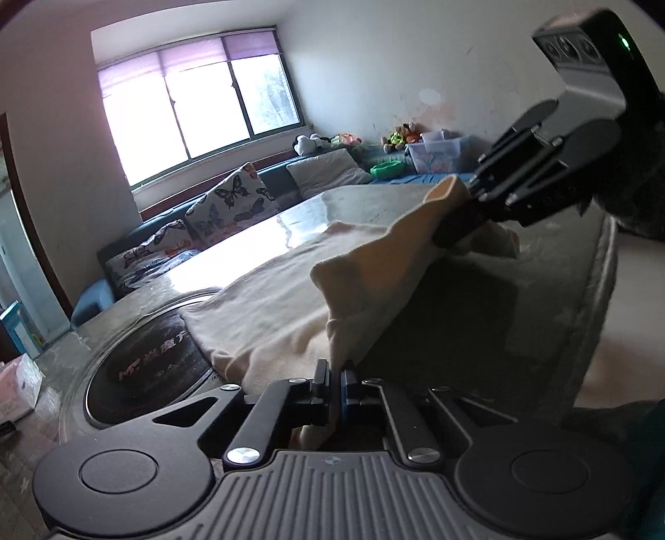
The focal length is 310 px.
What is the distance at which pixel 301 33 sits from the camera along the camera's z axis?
7.641 feet

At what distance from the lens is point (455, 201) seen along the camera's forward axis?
0.624 ft

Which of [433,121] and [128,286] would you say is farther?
[433,121]

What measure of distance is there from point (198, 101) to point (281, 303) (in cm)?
310.6

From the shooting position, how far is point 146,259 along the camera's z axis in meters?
1.668

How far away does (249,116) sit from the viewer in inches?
109.39

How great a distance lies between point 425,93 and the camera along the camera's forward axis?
6.399 ft

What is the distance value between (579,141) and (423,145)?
2.156m

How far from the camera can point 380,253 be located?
0.168 m

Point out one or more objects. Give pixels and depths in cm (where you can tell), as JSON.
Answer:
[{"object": "round glass-topped table", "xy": [249, 236]}, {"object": "cream garment", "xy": [282, 290], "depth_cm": 35.2}]

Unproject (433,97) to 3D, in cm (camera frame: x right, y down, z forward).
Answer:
(74.8, -149.0, 192.7)

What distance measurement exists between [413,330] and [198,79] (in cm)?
332.3

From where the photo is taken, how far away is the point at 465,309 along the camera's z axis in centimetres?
23.8

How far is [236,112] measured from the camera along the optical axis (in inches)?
105.66

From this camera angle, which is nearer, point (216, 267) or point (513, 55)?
point (216, 267)

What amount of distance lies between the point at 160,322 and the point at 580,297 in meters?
0.500

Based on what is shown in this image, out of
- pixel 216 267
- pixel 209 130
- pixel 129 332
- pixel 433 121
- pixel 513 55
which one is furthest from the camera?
pixel 209 130

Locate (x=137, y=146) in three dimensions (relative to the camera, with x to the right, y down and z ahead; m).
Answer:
(-1.838, -1.363, 2.194)
